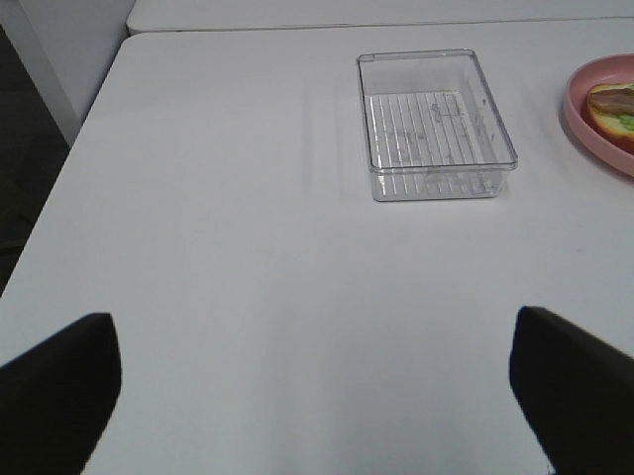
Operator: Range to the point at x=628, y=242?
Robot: Approximately 43.9 cm.
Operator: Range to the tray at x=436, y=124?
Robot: Approximately 55.5 cm.
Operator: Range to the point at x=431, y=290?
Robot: Approximately 41.3 cm.
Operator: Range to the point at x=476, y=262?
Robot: Approximately 43.1 cm.
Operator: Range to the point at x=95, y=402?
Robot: Approximately 10.8 cm.
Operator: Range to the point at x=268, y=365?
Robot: Approximately 37.5 cm.
